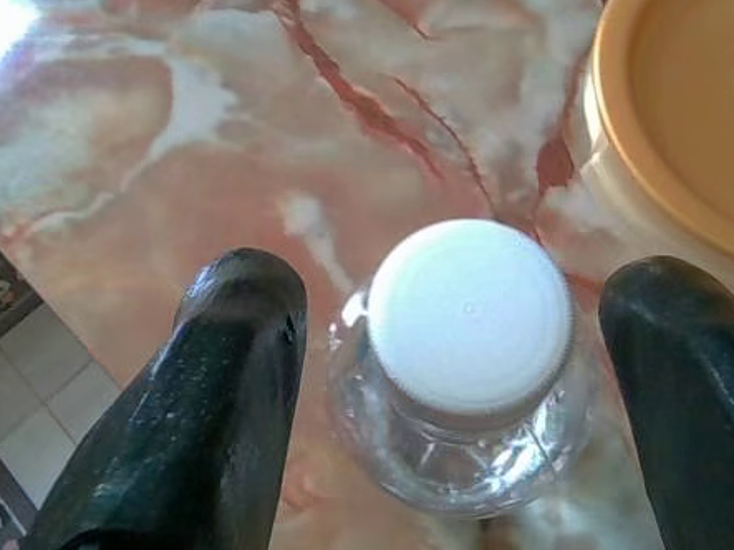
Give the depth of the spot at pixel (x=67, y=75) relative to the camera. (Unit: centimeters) 27.6 cm
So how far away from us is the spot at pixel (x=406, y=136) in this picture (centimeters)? 24.8 cm
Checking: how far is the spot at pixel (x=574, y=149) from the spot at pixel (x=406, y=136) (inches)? 2.4 in
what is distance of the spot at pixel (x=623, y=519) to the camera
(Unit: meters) 0.193 m
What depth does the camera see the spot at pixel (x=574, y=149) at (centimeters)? 23.9 cm
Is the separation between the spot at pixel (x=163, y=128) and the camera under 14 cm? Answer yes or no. no
